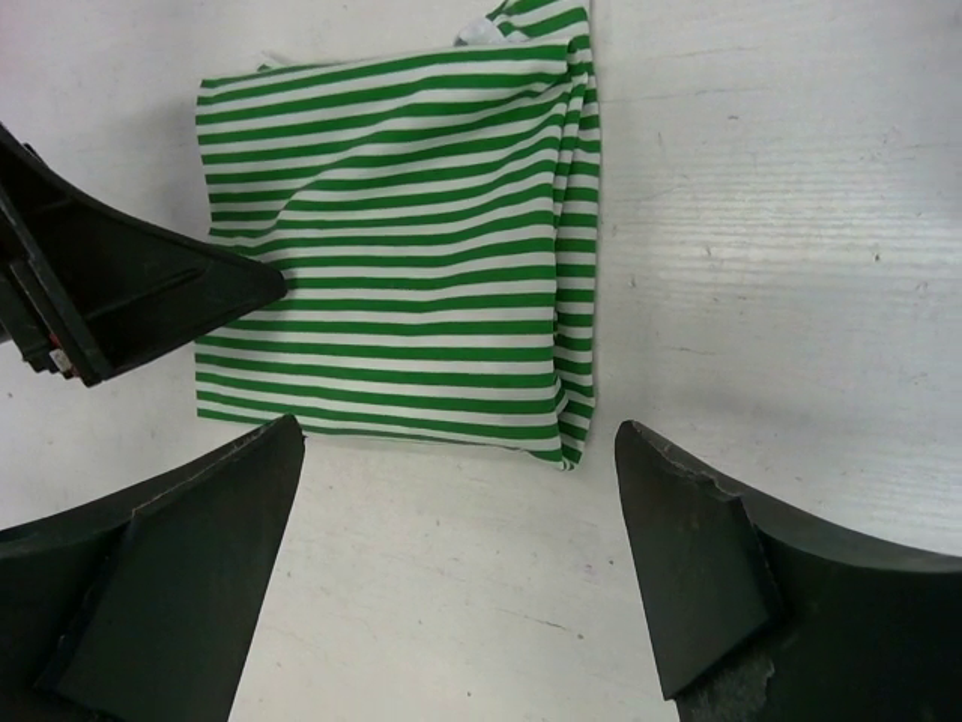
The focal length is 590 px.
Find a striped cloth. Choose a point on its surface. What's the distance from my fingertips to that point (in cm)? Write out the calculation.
Where the fingertips would meet: at (456, 435), depth ≈ 14.9 cm
Striped cloth: at (415, 188), depth ≈ 26.0 cm
Ahead = object depth − fingertip depth = 26.0 − 14.9 = 11.1 cm
Right of the fingertips ≈ -2.3 cm
Down from the fingertips ≈ -9.7 cm
Distance = √(ahead² + right² + down²) = √(11.1² + (-2.3)² + (-9.7)²) = 14.9 cm
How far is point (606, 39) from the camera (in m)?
0.228
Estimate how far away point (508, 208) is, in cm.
23.8
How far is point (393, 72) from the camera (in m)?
0.254
